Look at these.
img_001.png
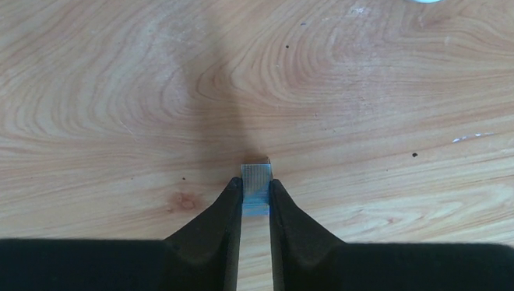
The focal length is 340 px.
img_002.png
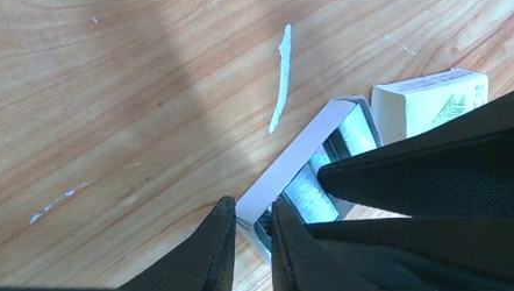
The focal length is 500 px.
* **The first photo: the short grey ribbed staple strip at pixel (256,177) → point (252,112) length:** 3 centimeters
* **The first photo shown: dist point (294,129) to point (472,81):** 8 centimeters
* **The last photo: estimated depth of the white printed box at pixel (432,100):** 18 centimeters
